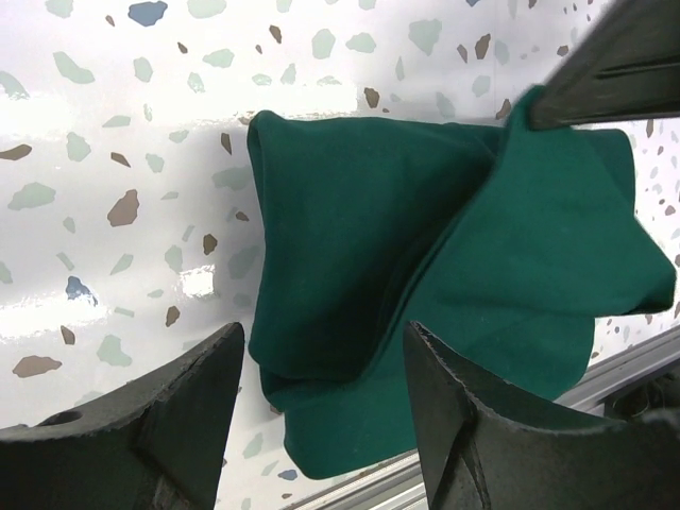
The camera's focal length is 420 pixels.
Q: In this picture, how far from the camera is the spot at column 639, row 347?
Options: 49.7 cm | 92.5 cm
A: 49.7 cm
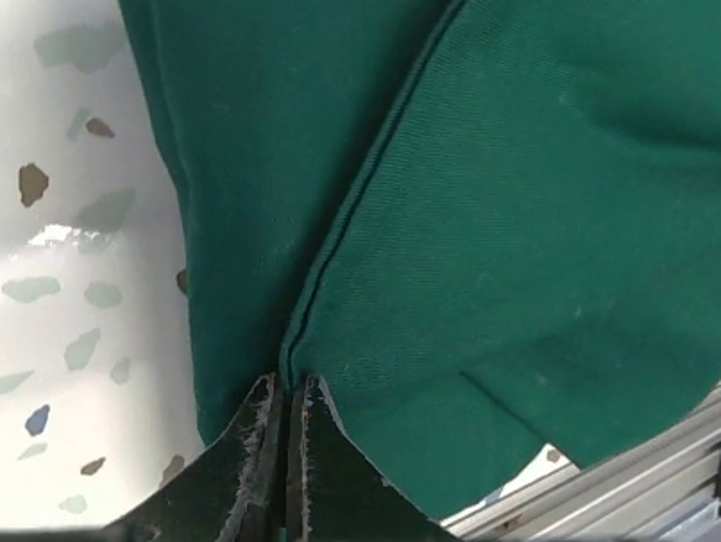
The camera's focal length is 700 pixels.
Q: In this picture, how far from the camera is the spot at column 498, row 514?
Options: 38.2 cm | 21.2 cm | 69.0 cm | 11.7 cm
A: 38.2 cm
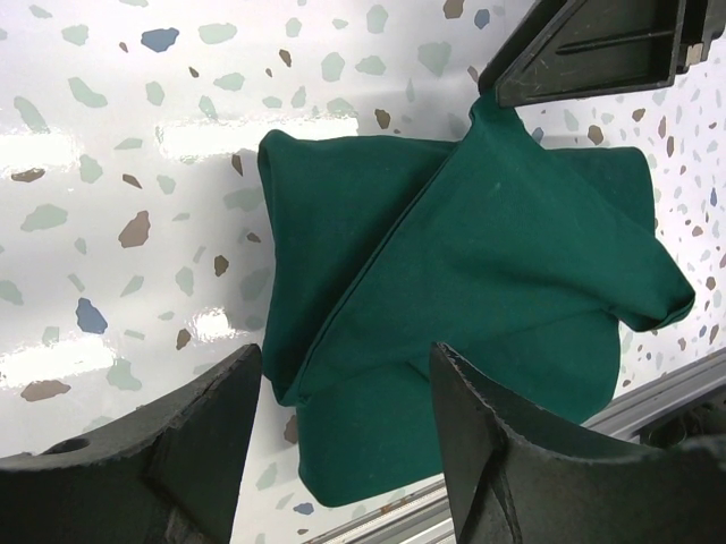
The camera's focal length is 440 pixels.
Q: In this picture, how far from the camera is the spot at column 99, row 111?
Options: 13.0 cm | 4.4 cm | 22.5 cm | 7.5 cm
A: 22.5 cm
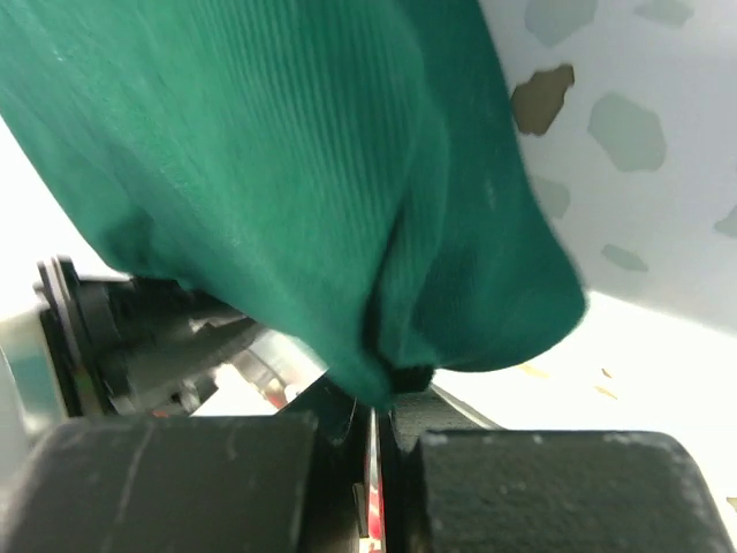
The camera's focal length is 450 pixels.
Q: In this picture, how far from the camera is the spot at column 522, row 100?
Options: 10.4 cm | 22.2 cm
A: 10.4 cm
